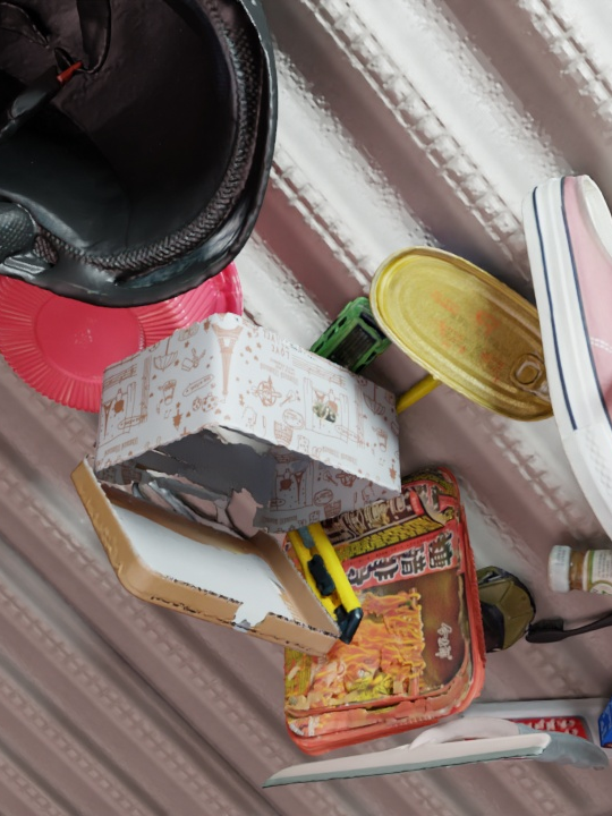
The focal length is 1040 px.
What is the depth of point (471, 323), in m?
0.653
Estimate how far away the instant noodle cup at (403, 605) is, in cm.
76.8
